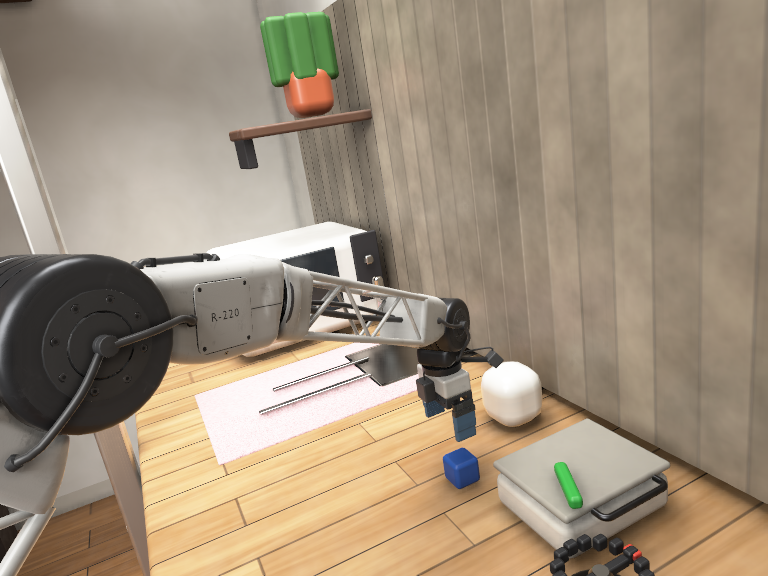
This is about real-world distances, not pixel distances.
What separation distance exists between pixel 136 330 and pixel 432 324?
0.51 m

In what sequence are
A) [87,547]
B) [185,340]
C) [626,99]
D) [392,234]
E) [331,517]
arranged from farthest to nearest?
[87,547]
[392,234]
[331,517]
[626,99]
[185,340]

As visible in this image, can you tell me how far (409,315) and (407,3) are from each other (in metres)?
0.87

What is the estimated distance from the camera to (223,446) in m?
1.24

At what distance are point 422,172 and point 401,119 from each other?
0.523ft

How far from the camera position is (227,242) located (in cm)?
273.5

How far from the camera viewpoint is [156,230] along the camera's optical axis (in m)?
2.58

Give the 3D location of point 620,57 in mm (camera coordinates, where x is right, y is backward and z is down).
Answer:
(355, -834, -346)

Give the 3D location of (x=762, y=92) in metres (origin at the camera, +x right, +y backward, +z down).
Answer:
(0.456, -0.671, -0.236)

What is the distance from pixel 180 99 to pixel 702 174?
2.33 meters

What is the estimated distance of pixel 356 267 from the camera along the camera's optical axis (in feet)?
5.73

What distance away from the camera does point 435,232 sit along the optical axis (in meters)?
1.48

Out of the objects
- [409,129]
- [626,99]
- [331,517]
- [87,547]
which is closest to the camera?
[626,99]

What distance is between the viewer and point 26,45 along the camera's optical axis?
2.24 m

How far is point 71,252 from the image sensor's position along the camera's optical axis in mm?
2452

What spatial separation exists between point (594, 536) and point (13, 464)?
73.4cm

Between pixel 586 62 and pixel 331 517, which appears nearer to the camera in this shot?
pixel 586 62

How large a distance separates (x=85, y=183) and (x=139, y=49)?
2.056ft

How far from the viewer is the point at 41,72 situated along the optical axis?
227.7 centimetres

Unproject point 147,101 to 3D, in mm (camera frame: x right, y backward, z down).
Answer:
(-1048, -2463, -826)

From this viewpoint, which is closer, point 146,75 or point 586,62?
point 586,62

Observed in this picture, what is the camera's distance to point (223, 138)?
2.63m

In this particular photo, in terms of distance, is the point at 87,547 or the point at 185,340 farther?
the point at 87,547
